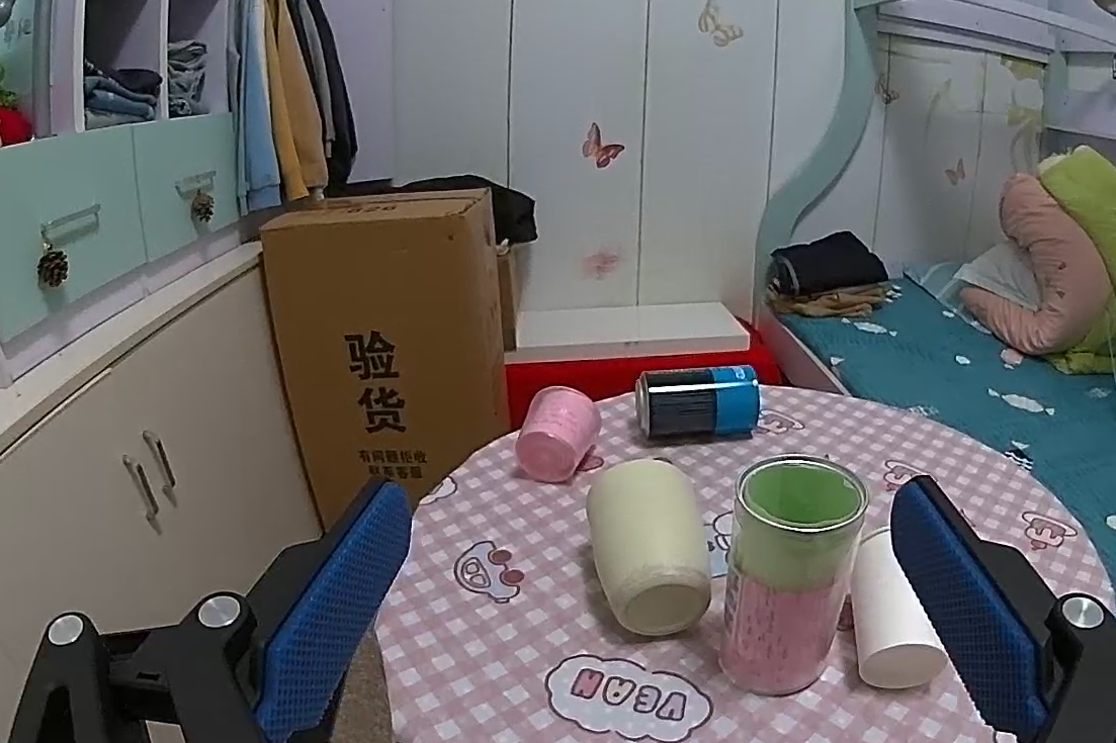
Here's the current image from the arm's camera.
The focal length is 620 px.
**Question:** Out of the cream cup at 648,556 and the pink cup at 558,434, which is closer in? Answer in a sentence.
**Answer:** Of the two, the cream cup at 648,556 and the pink cup at 558,434, the one nearest the camera is the cream cup.

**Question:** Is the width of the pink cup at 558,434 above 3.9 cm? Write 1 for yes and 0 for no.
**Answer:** 1

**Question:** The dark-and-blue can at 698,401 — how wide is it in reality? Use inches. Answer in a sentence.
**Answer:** The span of the dark-and-blue can at 698,401 from edge to edge is 3 in.

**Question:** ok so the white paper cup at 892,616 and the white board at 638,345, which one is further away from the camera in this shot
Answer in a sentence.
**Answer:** Comparing how far the white paper cup at 892,616 and the white board at 638,345 are from the camera, the farther is the white board.

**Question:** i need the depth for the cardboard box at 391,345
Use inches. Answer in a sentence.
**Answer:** Seen from the camera, the cardboard box at 391,345 lies at a depth of 45 in.

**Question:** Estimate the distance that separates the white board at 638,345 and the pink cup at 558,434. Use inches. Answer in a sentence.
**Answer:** Measured in 3D, the distance from the white board at 638,345 to the pink cup at 558,434 is 45 in.

